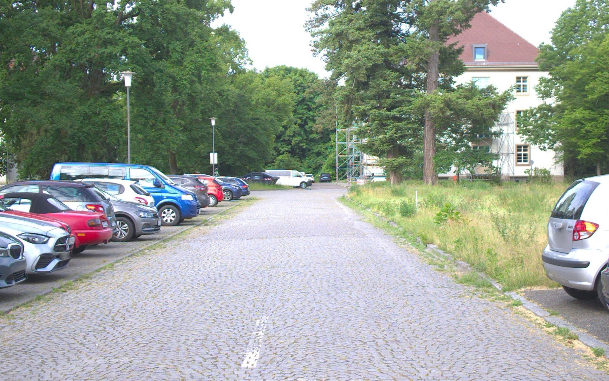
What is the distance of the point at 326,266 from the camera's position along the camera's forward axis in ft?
57.8

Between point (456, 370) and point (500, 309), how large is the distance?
426 cm

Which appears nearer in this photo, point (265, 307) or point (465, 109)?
point (265, 307)

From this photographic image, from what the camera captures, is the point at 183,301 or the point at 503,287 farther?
the point at 503,287

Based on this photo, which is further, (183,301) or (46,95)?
(46,95)

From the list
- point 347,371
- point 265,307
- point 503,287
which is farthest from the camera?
point 503,287

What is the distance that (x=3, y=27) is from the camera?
72.2 meters

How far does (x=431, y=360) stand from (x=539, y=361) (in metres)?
0.93

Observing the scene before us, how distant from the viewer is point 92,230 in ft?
67.3

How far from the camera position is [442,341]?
9.99 metres

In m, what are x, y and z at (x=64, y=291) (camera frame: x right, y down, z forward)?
(-3.29, 1.44, 15.05)

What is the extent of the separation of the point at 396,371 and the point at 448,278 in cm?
783

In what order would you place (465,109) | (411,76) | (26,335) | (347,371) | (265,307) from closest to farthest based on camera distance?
(347,371) → (26,335) → (265,307) → (465,109) → (411,76)

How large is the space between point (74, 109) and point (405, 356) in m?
66.6

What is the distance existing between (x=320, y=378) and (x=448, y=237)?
45.9 feet

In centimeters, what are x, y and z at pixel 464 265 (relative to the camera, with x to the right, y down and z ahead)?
(270, 131, 1817)

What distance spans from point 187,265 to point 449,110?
51.9 metres

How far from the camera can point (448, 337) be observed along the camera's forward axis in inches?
402

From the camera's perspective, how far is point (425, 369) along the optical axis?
8475mm

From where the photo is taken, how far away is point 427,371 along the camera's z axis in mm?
8380

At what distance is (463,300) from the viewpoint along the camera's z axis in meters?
13.1

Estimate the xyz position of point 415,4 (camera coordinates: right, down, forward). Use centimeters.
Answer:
(801, -1287, 7741)

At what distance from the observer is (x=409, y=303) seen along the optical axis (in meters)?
12.7
